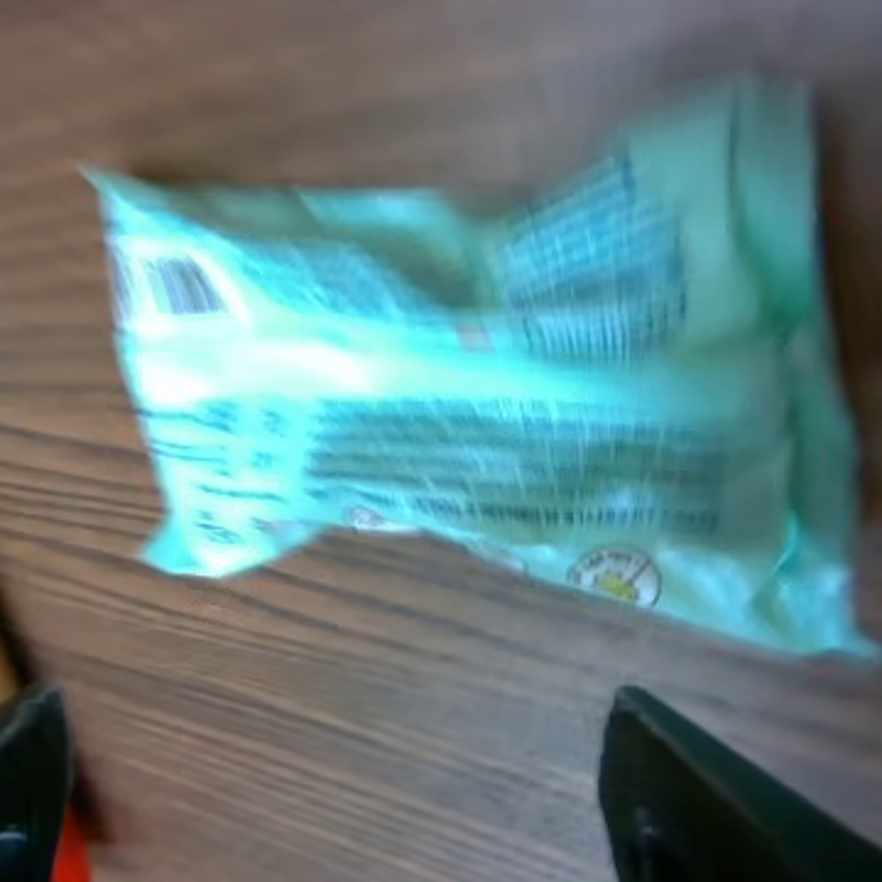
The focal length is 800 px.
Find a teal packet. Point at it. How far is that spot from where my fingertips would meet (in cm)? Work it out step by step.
Where the fingertips would meet: at (329, 729), depth ≈ 9.5 cm
Teal packet: at (525, 380), depth ≈ 11.0 cm
Ahead = object depth - fingertip depth = 11.0 - 9.5 = 1.5 cm
Right of the fingertips ≈ 2.7 cm
Down from the fingertips ≈ -4.3 cm
Distance = √(ahead² + right² + down²) = √(1.5² + 2.7² + (-4.3)²) = 5.3 cm
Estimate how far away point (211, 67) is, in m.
0.147
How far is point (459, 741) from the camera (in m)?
0.175
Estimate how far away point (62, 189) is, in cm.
17.2
